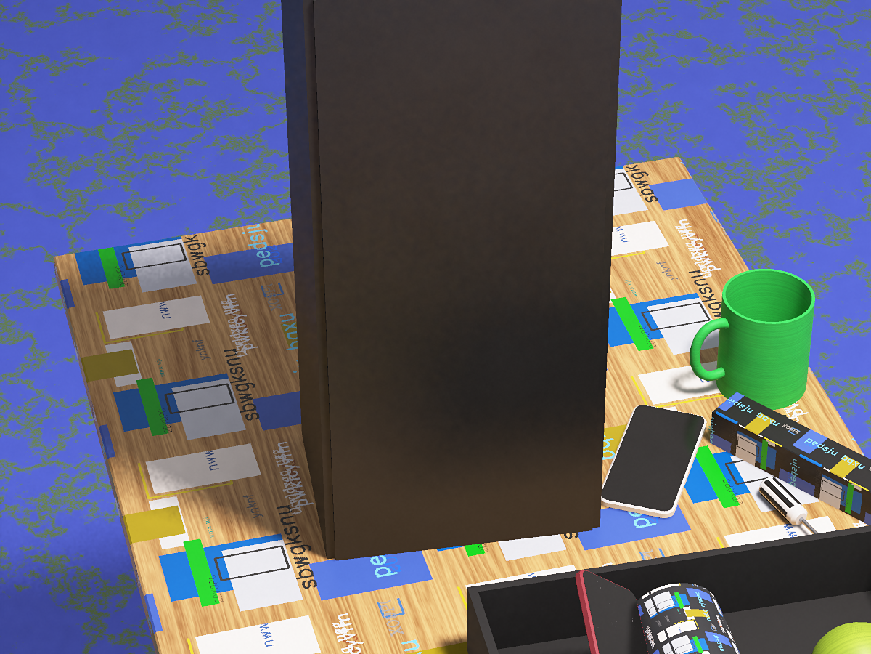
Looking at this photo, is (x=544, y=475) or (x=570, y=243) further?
(x=544, y=475)

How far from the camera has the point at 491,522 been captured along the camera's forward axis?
240.3cm

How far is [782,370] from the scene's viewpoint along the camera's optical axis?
253.9 centimetres

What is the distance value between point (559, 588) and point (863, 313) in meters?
2.015

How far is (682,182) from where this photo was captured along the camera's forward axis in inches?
113.34

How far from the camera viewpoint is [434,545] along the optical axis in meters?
2.408

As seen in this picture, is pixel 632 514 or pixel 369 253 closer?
pixel 369 253

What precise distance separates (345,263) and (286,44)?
0.199m

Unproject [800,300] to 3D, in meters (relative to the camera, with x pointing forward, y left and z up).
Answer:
(2.568, -0.355, 0.026)

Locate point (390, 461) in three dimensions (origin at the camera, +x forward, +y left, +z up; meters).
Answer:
(2.339, 0.040, -0.119)

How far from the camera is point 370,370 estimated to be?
7.460 ft

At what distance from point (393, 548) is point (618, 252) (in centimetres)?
52.1

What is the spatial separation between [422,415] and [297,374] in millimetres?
329

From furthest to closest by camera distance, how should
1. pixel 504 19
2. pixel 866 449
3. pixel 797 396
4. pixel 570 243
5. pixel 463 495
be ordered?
pixel 866 449
pixel 797 396
pixel 463 495
pixel 570 243
pixel 504 19

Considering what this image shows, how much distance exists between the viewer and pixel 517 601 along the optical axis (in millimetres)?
2273

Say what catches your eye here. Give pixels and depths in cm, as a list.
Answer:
- phone [652, 461]: 249.4 cm
- mug [761, 338]: 251.4 cm

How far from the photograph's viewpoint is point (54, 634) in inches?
142.65

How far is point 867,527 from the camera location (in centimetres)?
231.9
